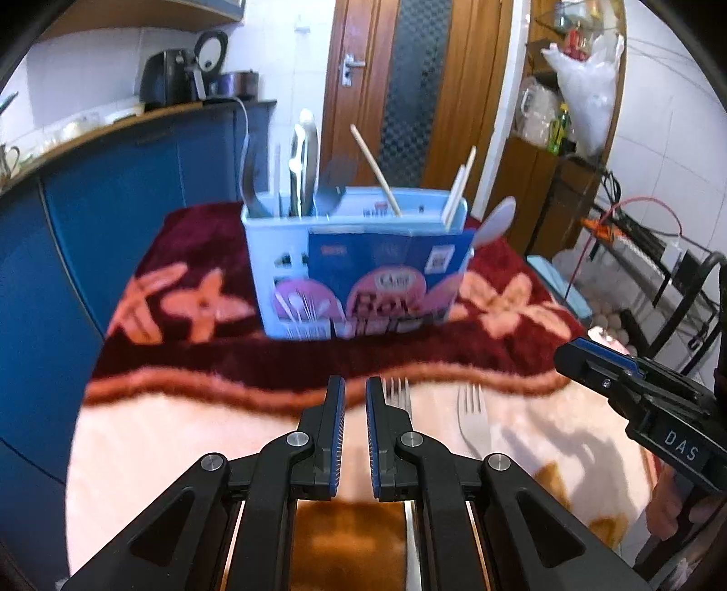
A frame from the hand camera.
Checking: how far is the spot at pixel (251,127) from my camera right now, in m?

~1.012 meters.

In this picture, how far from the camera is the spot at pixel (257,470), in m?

~0.062 meters.

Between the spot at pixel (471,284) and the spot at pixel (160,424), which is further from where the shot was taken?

The spot at pixel (471,284).

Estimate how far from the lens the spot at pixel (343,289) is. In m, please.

~0.201 meters.

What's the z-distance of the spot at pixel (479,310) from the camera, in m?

~0.322 meters.

